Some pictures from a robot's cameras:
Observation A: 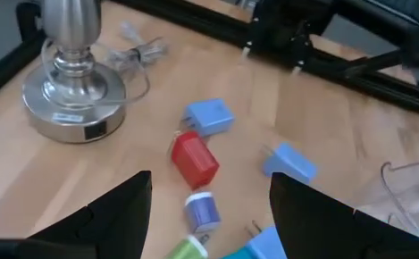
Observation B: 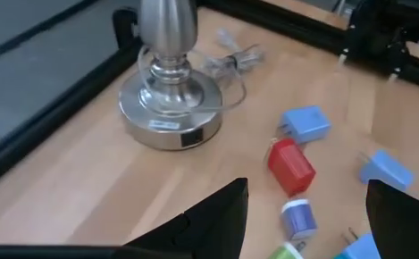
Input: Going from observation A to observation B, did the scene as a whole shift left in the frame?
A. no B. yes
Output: A.
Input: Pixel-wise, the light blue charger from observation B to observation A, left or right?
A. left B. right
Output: A.
